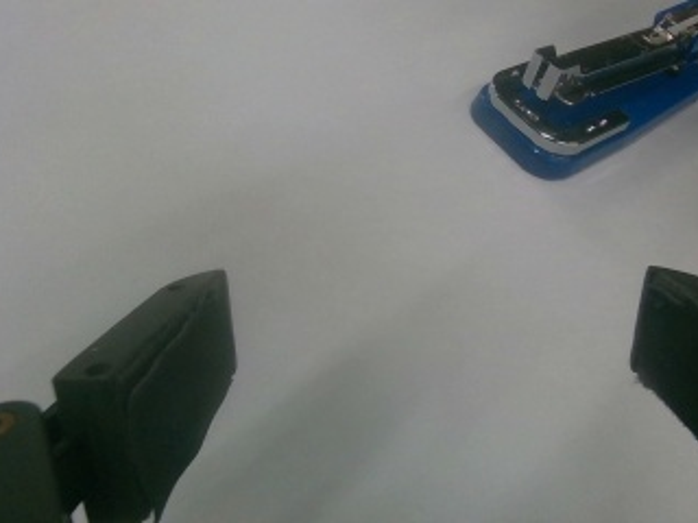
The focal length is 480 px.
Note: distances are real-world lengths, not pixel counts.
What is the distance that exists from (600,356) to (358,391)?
0.083 metres

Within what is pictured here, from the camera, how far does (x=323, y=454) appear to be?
134 mm

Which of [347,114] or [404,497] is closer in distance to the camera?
[404,497]

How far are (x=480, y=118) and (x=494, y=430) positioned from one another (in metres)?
0.138

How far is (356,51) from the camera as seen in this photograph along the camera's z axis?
24.0cm

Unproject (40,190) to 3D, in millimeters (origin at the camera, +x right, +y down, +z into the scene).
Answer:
(-111, -26, 180)

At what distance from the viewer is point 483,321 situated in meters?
0.160

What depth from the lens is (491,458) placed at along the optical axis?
13.5 centimetres

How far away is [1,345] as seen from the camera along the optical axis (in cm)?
14.8

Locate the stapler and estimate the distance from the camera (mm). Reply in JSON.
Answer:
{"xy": [598, 92], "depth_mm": 194}

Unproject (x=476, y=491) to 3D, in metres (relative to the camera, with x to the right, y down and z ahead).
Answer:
(0.036, 0.065, 0.130)

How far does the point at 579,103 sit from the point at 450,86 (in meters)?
0.063

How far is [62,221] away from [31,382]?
5.9 cm

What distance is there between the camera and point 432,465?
134 millimetres

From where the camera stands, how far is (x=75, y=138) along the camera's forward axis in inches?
7.70

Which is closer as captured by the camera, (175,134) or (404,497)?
(404,497)

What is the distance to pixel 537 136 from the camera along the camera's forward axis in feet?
0.628

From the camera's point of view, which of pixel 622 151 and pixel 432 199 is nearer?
pixel 432 199
